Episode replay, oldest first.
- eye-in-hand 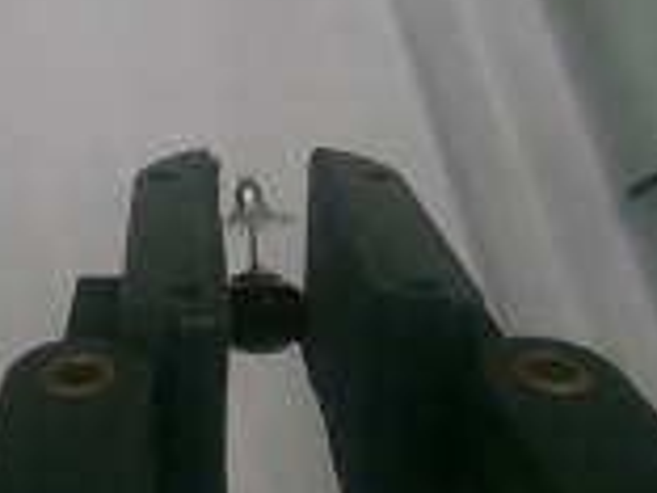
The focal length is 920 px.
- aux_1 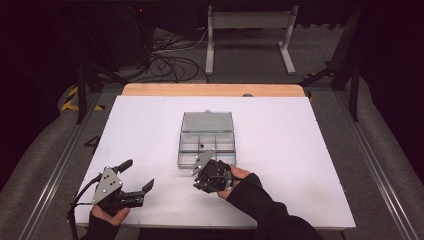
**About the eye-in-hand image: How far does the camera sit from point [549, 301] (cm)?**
16.2 cm

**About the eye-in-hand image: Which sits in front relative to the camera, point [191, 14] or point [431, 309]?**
point [431, 309]

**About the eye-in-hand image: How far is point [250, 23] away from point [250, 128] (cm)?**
2.0 cm

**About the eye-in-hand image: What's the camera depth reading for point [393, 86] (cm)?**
16.5 cm

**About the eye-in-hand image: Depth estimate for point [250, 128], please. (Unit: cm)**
15.9 cm

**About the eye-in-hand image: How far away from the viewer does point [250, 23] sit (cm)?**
16.3 cm

